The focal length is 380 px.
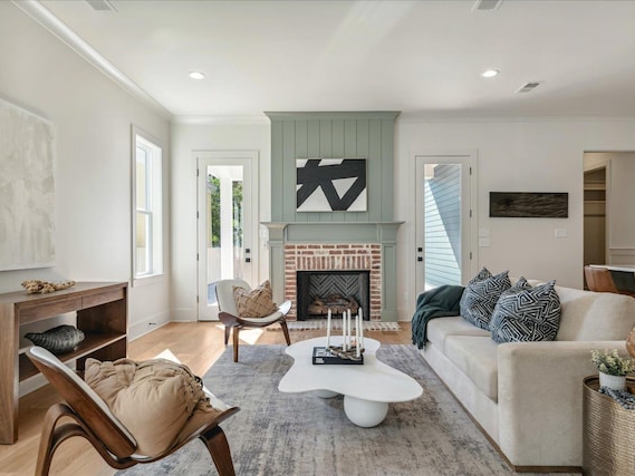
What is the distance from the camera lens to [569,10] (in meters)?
2.65

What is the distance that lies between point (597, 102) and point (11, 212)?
5839mm

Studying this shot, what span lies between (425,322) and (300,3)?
2.58 meters

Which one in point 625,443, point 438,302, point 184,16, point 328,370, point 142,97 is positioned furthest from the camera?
point 142,97

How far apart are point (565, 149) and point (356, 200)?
2.83 metres

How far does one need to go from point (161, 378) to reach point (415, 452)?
1293mm

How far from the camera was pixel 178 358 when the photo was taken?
352 cm

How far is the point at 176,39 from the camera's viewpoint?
10.1ft

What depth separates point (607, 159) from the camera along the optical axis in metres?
6.00

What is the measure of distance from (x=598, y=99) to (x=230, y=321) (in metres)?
4.77

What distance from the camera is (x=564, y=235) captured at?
495 cm

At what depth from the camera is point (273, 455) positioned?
1.90 m

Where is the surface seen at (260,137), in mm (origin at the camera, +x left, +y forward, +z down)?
(757, 5099, -1341)

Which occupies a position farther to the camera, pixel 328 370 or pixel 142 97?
pixel 142 97

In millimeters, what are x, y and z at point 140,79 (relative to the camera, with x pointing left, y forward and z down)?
(1797, 3892, -1607)

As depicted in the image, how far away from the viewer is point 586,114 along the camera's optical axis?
488cm

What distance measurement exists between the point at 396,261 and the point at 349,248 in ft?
2.12

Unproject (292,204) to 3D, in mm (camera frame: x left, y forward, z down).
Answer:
(319, 4998, -439)

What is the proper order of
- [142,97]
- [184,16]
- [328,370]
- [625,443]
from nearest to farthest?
[625,443]
[328,370]
[184,16]
[142,97]

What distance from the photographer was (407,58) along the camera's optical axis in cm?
339

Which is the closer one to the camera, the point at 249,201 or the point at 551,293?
the point at 551,293

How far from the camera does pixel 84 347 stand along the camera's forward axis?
2.75 m

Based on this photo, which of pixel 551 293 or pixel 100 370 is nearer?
pixel 100 370
